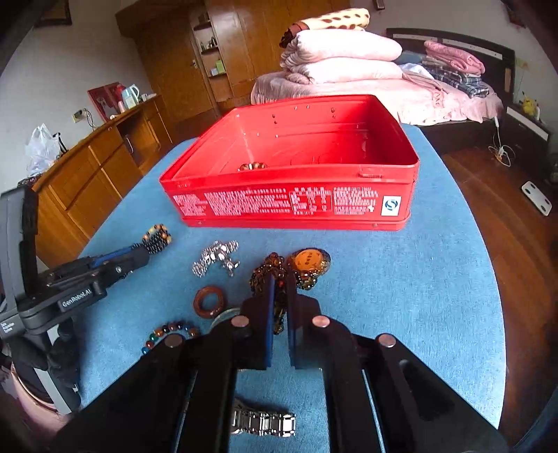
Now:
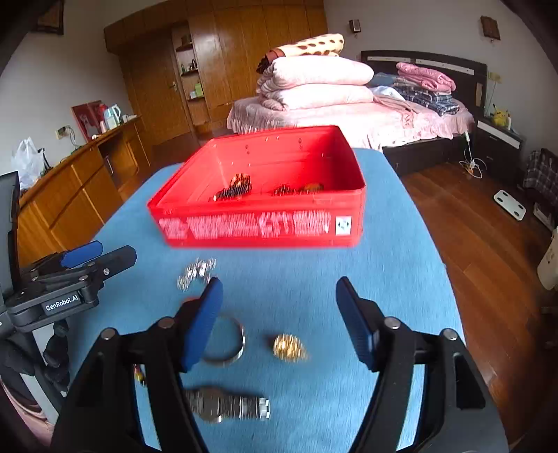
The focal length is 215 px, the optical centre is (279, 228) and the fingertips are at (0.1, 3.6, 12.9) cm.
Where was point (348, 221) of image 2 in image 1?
[397, 201]
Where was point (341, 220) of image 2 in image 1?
[389, 198]
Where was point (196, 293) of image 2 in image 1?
[215, 279]
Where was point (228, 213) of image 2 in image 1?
[254, 187]
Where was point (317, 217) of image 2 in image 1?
[361, 195]
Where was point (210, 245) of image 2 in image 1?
[232, 223]
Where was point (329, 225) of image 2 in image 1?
[375, 204]
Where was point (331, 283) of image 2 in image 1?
[375, 274]
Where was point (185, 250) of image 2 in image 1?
[204, 229]
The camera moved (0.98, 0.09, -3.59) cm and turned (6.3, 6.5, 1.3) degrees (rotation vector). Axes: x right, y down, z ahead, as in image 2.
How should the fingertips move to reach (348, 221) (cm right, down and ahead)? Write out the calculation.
In image 1: (397, 201)
Lens distortion: too large to triangulate
Estimated depth: about 20.0 cm
Right of the camera: about 6.6 cm
Down from the camera: about -0.7 cm
Offset = (right, down, depth) - fingertips = (6.6, -0.7, 20.0) - (0.1, 3.6, 12.9) = (6.5, -4.3, 7.1) cm
Would closing now pinch that exact spot? no
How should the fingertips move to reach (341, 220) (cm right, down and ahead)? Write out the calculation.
In image 1: (389, 198)
Lens distortion: too large to triangulate
Estimated depth: about 20.0 cm
Right of the camera = (x - centre x) * depth / focal length = (341 - 279) * 20.0 / 215 = 5.8 cm
Down from the camera = (y - centre y) * depth / focal length = (220 - 228) * 20.0 / 215 = -0.7 cm
Offset = (right, down, depth) - fingertips = (5.8, -0.7, 20.0) - (0.1, 3.6, 12.9) = (5.7, -4.3, 7.1) cm
Would closing now pinch that exact spot? no
